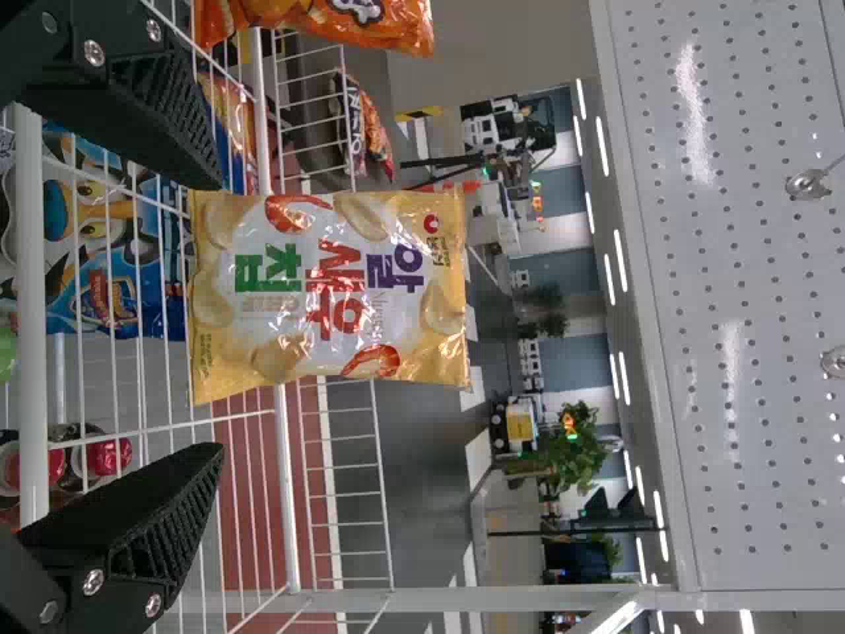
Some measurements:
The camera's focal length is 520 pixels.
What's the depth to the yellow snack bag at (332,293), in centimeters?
Estimated at 41.6 centimeters.

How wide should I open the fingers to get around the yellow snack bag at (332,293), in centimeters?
It's about 14.9 centimeters across.

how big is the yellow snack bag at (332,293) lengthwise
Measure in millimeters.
I make the yellow snack bag at (332,293) about 223 millimeters.

